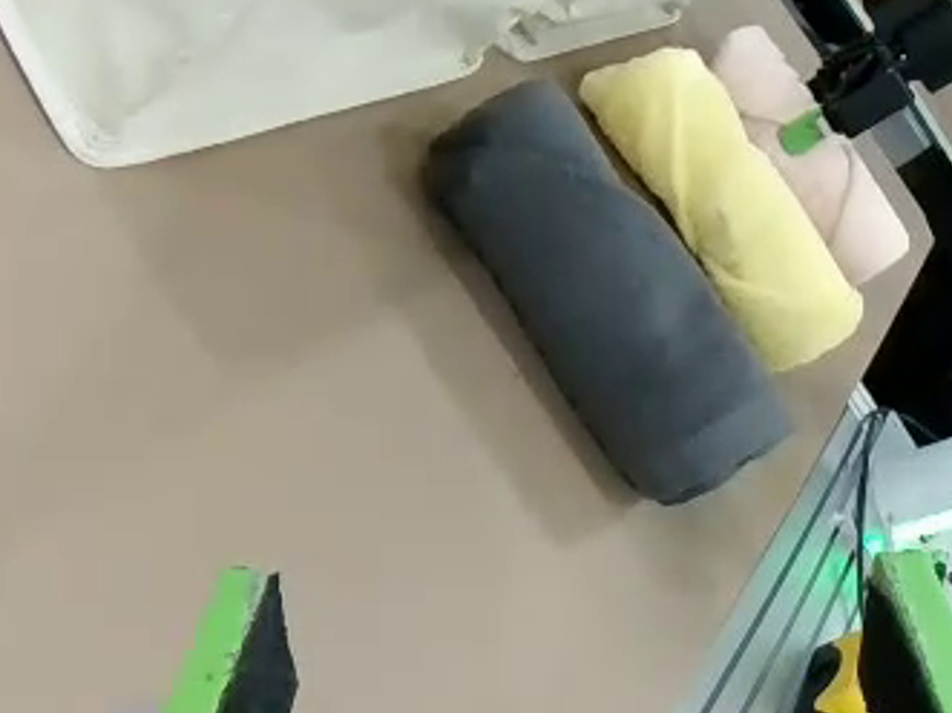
As the crow flies, the dark grey towel near <642, 352> to the yellow towel near <662, 107> is 8.3 inches.
The width of the dark grey towel near <642, 352> is 3.3 inches.
Measured end to end, the dark grey towel near <642, 352> is approximately 8.0 inches.
